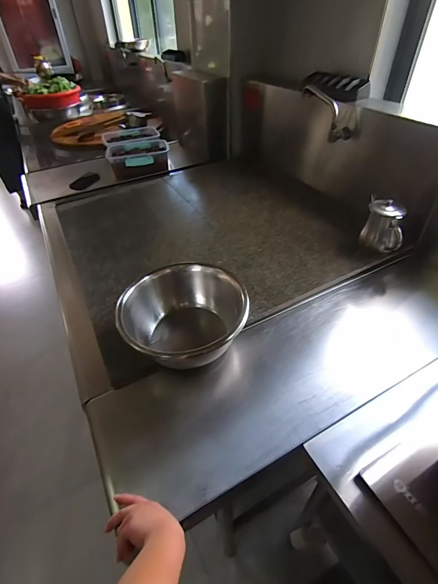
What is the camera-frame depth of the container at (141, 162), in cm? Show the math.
Edges: (106, 159), (169, 148)
True span parallel to the image plane: about 33.6 cm
Span in pixels = sqrt((169 - 106)^2 + (159 - 148)^2) = 64 px
Focal length: about 310 px
Depth = focal length * true span / span in pixels = 310 * 33.6 / 64 = 162.8 cm
